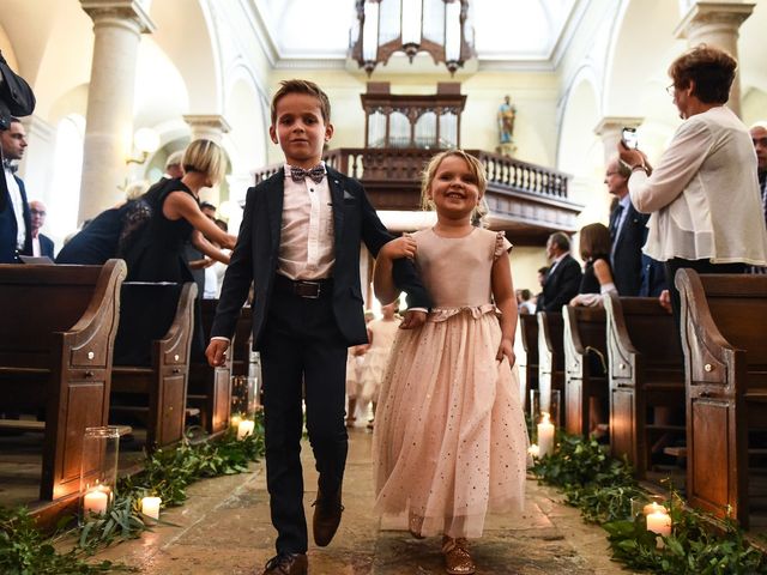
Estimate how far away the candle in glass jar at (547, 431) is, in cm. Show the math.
Opposite edges: (543, 411), (543, 457)
Actual size: about 28.9 cm
Apparent size = 457 - 411 = 46 px
Focal length: about 690 px
Depth = focal length * actual size / apparent size = 690 * 28.9 / 46 = 433.5 cm
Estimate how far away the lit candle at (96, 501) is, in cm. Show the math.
Opposite edges: (97, 485), (97, 515)
Actual size: about 11.5 cm
Apparent size = 515 - 485 = 30 px
Depth = focal length * actual size / apparent size = 690 * 11.5 / 30 = 264.5 cm
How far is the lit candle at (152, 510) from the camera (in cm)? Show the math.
Opposite edges: (150, 495), (151, 520)
Actual size: about 10.3 cm
Apparent size = sqrt((151 - 150)^2 + (520 - 495)^2) = 25 px
Depth = focal length * actual size / apparent size = 690 * 10.3 / 25 = 284.3 cm
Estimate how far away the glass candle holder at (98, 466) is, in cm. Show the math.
Opposite edges: (102, 426), (95, 515)
Actual size: about 36.3 cm
Apparent size = sqrt((102 - 95)^2 + (515 - 426)^2) = 89 px
Depth = focal length * actual size / apparent size = 690 * 36.3 / 89 = 281.4 cm
